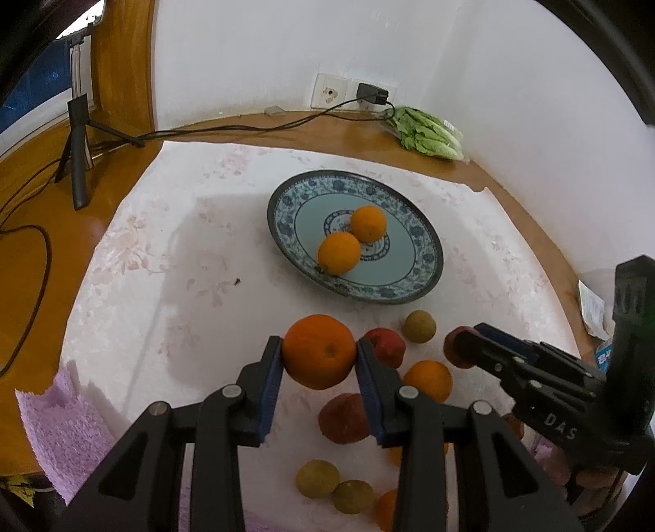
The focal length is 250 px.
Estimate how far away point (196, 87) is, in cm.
29.6
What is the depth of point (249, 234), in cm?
21.4
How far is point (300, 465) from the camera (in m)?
0.121
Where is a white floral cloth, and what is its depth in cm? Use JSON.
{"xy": [187, 287], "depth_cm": 17.1}
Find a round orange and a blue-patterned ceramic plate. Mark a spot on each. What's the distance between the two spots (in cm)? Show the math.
Round orange: pixel (367, 220), depth ≈ 21.5 cm
Blue-patterned ceramic plate: pixel (399, 268), depth ≈ 22.3 cm
Gap across the image ≈ 5.3 cm
Depth gap = 22.3 - 21.5 = 0.8 cm
Total distance = sqrt(gap across the image^2 + depth gap^2) = sqrt(5.3^2 + 0.8^2) = 5.4 cm
